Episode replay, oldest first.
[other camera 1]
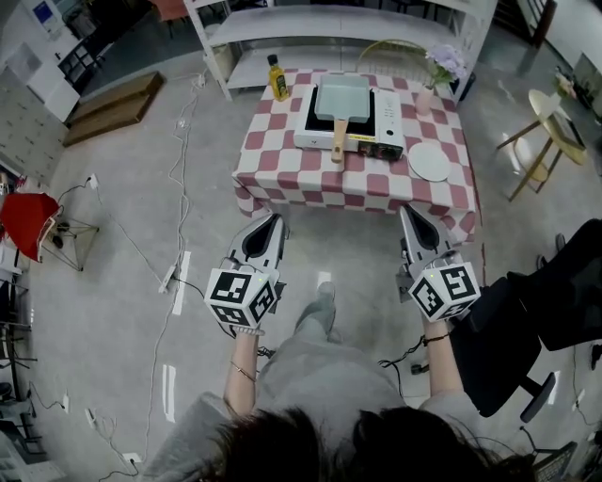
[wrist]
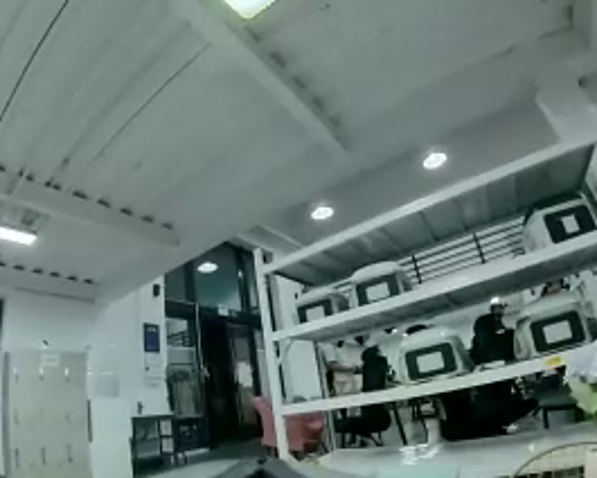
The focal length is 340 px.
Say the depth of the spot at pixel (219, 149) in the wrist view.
Maybe 2.55 m.
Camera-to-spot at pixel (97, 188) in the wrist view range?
It's 2.61 m away.
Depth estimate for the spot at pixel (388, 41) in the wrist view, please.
1.98 m from the camera.
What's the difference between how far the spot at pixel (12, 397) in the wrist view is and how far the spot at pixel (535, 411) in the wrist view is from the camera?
Around 0.86 m deeper.
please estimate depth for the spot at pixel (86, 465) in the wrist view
Roughly 2.83 m.
